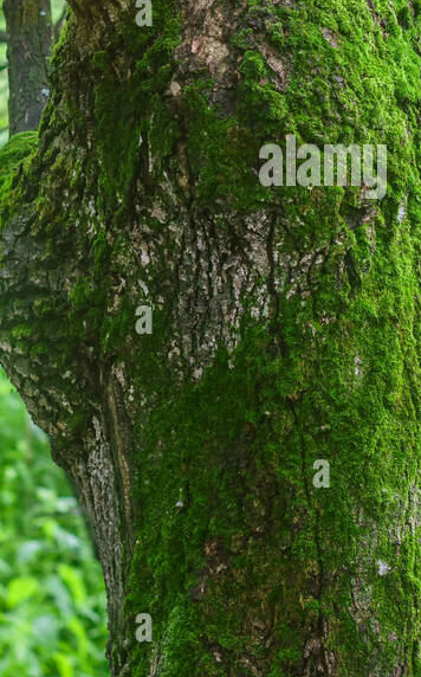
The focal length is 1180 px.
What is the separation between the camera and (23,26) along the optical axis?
9.80 feet

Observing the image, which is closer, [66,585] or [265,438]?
[265,438]

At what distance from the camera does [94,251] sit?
75.3 inches

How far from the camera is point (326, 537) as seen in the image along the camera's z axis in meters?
1.65

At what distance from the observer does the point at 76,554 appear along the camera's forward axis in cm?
659

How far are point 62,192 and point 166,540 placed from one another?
0.59 metres

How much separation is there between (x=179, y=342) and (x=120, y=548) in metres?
0.41

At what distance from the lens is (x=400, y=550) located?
167cm

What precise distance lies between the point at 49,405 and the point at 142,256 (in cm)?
39

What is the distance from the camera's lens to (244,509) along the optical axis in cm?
170

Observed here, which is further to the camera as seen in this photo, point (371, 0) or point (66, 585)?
point (66, 585)

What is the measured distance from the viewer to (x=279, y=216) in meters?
1.68

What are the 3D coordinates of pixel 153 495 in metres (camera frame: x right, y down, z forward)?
(-0.08, 0.23, 1.82)

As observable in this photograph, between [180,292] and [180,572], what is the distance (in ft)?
1.32

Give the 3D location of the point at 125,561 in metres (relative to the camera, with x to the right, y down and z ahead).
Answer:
(-0.13, 0.35, 1.96)

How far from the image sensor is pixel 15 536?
6.71 m

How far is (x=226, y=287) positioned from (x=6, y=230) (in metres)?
0.52

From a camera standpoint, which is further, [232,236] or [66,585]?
[66,585]

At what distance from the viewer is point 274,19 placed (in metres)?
1.70

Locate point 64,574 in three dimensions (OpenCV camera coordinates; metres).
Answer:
(-0.71, 1.14, 6.05)

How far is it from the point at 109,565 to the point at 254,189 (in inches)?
29.3
